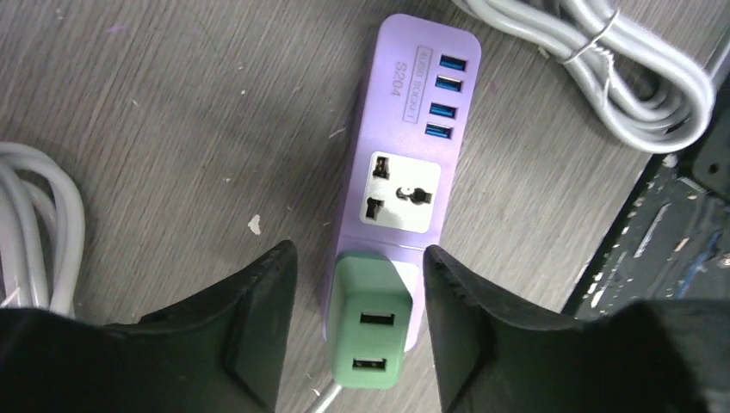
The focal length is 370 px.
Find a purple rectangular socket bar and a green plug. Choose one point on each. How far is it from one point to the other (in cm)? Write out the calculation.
Purple rectangular socket bar: pixel (427, 55), depth ≈ 16.6 cm
Green plug: pixel (371, 301), depth ≈ 13.1 cm
Offset in the image plane ≈ 10.4 cm
Depth offset = 16.6 - 13.1 = 3.5 cm
Total distance = √(offset in the image plane² + depth offset²) = √(10.4² + 3.5²) = 11.0 cm
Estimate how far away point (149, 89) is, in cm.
17.8
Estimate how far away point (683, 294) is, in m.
0.242
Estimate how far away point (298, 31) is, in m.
0.184
